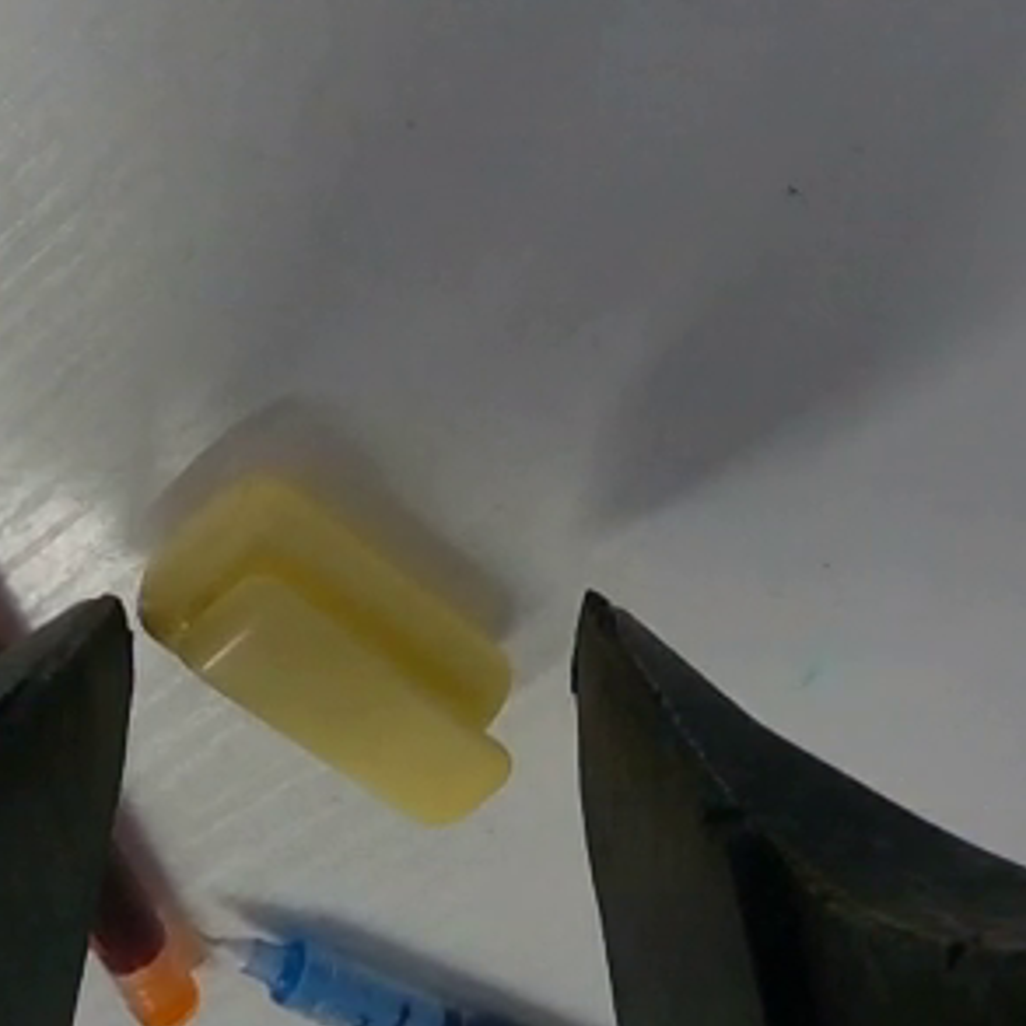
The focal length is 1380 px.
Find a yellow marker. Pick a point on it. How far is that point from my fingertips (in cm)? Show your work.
Where the fingertips would meet: at (347, 638), depth ~ 14.9 cm
Yellow marker: at (271, 597), depth ~ 14.6 cm
Ahead = object depth - fingertip depth = 14.6 - 14.9 = -0.3 cm
Right of the fingertips ~ -0.8 cm
Down from the fingertips ~ -0.5 cm
Total distance = sqrt(ahead**2 + right**2 + down**2) = sqrt((-0.3)**2 + (-0.8)**2 + (-0.5)**2) = 1.0 cm
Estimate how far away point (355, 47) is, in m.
0.132
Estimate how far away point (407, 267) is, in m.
0.143
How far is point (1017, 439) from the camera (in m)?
0.159
